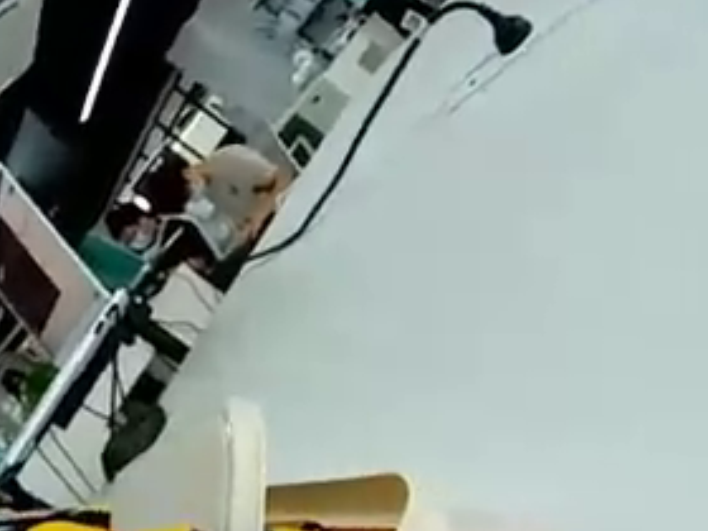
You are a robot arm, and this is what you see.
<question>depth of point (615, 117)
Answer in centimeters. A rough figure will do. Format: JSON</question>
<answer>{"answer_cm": 21}</answer>
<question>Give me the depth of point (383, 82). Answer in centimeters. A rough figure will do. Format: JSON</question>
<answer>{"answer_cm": 93}</answer>
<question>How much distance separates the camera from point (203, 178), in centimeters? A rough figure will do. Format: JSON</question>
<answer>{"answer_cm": 229}</answer>
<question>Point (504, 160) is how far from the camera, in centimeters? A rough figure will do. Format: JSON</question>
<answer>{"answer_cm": 29}</answer>
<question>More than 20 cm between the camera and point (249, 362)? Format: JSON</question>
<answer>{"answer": true}</answer>
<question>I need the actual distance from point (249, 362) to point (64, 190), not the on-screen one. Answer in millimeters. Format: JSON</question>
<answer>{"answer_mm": 1638}</answer>
